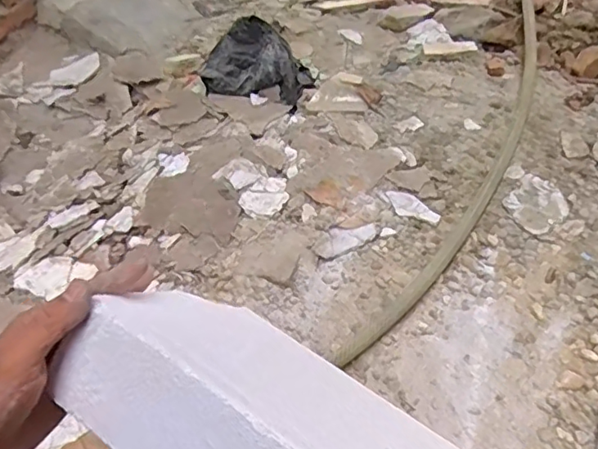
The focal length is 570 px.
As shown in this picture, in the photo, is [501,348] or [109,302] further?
[501,348]

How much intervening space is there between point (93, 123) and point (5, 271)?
0.420 metres

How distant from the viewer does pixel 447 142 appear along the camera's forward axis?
919mm

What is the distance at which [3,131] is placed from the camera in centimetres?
109.5

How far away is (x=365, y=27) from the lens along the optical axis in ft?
4.103

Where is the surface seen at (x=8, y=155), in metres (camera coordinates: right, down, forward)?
(-0.539, -0.127, 1.063)

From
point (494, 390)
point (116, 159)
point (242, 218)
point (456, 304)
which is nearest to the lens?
point (494, 390)

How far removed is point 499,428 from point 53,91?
1.064 m

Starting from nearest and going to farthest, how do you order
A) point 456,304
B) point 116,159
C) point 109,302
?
1. point 109,302
2. point 456,304
3. point 116,159

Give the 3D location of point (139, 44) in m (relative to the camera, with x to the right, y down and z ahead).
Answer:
(-0.345, -0.389, 1.240)

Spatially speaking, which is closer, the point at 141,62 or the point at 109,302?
the point at 109,302

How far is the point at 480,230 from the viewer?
31.23 inches

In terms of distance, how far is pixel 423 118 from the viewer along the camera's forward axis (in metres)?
0.963

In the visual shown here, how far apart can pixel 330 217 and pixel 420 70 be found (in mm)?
420

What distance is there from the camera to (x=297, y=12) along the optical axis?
52.58 inches

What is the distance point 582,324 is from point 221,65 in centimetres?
73.9

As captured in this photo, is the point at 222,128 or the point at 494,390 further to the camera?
the point at 222,128

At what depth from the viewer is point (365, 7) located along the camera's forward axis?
133.6cm

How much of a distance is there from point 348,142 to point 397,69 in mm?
262

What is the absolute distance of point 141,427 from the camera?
0.364m

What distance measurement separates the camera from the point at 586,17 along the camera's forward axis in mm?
1218

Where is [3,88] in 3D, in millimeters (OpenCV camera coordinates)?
(-616, -283, 1197)

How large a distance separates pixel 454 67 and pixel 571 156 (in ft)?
0.979
